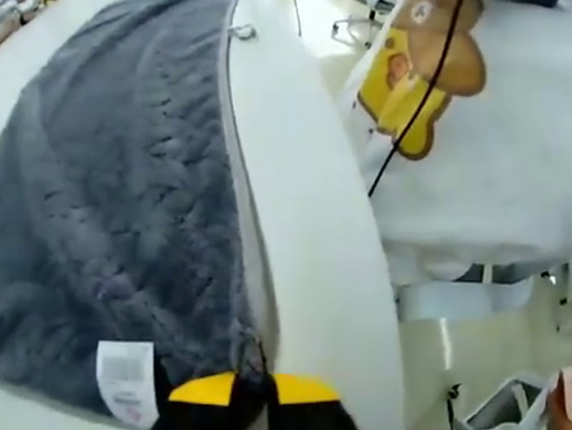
[INFO] estimated 3D distance, the dark grey plush towel seen at (x=105, y=200) to the white care label seen at (x=126, y=383) (cm): 11.9
[INFO] the spot at pixel (x=477, y=214) distance from lens (cm): 23.5
[INFO] the dark grey plush towel seen at (x=105, y=200) z-depth (cm): 15.4
